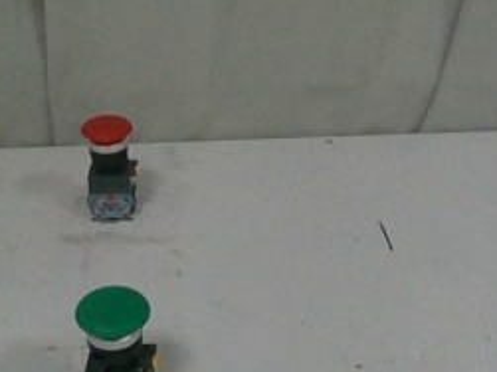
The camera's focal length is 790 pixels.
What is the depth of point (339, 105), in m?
0.703
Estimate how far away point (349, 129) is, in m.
0.721
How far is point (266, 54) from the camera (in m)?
0.669
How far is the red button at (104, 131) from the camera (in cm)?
59.7
